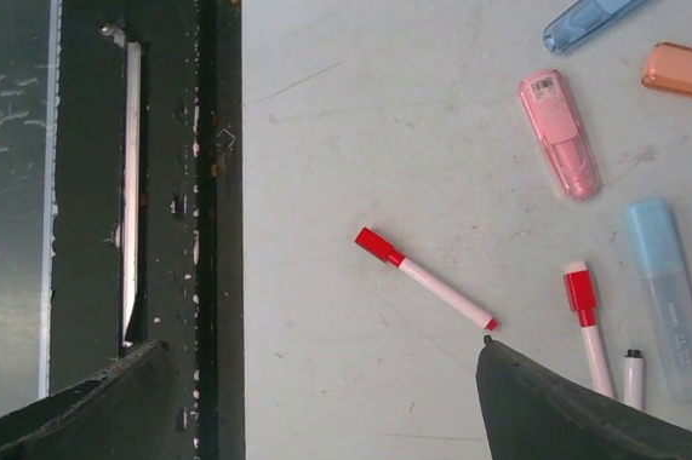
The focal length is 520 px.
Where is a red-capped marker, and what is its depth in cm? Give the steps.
Pixel: (375, 245)
Endpoints: (358, 233), (497, 326)
Apparent span = √((497 - 358)² + (326 - 233)²) = 167 px
Physical span ≈ 10.6 cm
Distance from the camera = focal length · physical span / apparent span = 520 · 10.6 / 167 = 33.0 cm
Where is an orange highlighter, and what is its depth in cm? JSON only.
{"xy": [685, 72], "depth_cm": 31.1}
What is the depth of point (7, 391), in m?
0.397
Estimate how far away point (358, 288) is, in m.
0.353
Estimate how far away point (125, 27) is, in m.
0.406
